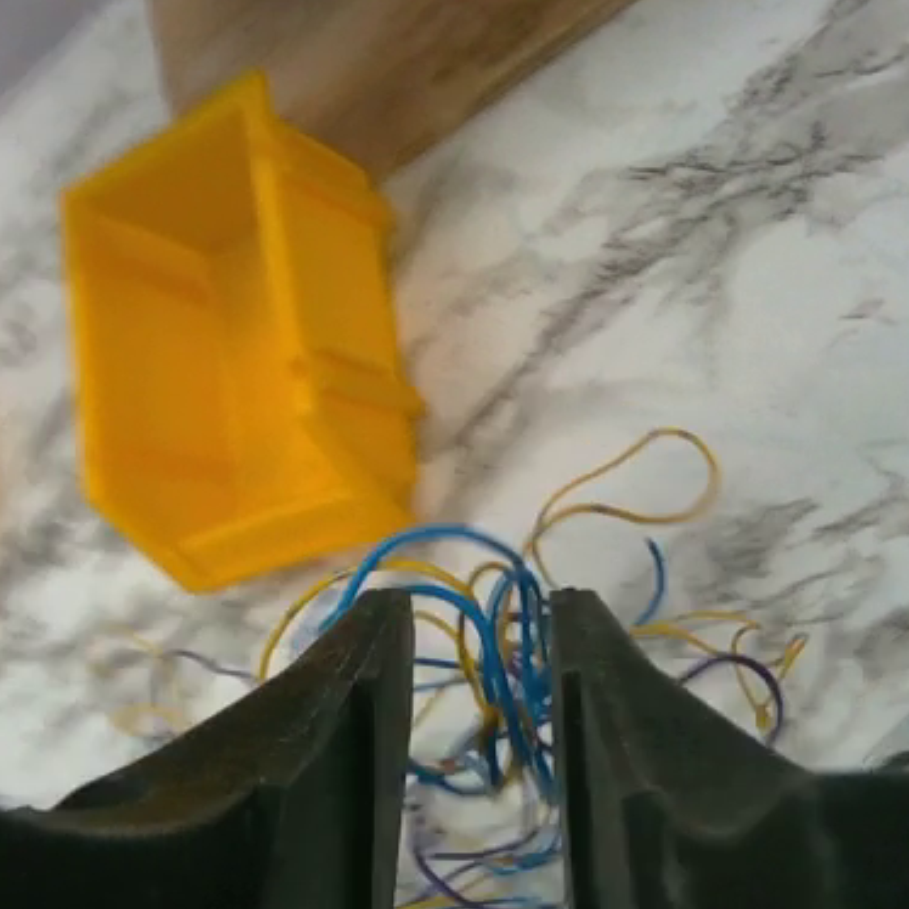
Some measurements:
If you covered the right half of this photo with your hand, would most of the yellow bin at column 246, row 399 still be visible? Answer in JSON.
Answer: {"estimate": "yes"}
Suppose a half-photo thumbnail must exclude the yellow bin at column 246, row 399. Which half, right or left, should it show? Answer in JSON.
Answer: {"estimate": "right"}
